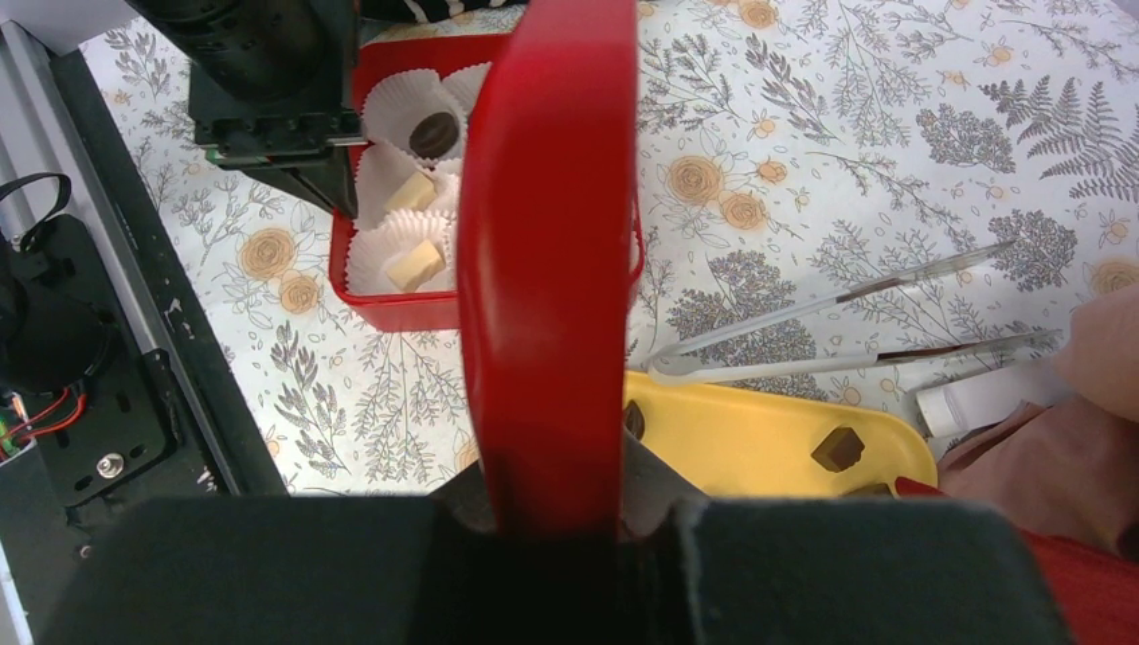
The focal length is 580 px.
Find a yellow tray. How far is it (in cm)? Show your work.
Location: (738, 437)
Opposite edges: (646, 429), (935, 476)
Span in the image = sqrt((935 - 646)^2 + (476 - 429)^2) = 293 px
True span ≈ 16.9 cm
Distance = focal length * true span / span in the image = 580 * 16.9 / 293 = 33.5 cm
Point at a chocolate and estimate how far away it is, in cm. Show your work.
Location: (433, 140)
Opposite edges: (416, 154), (455, 115)
Span in the image = sqrt((455 - 416)^2 + (154 - 115)^2) = 55 px
True span ≈ 3.9 cm
Distance = focal length * true span / span in the image = 580 * 3.9 / 55 = 41.1 cm
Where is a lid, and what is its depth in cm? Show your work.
Location: (547, 164)
Opposite edges: (457, 263), (627, 271)
Span in the image = sqrt((627 - 457)^2 + (271 - 263)^2) = 170 px
True span ≈ 1.6 cm
Distance = focal length * true span / span in the image = 580 * 1.6 / 170 = 5.5 cm
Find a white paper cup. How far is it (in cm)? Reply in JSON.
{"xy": [408, 94], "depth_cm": 40.6}
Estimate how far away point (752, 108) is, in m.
0.428
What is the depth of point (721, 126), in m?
0.423
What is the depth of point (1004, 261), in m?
0.387
